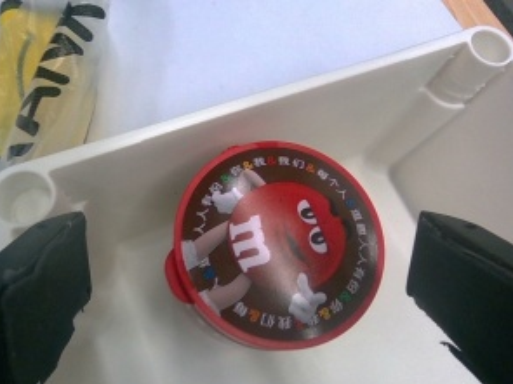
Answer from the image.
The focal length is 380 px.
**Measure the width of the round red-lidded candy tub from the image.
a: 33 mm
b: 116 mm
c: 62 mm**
c

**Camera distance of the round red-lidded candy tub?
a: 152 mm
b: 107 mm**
b

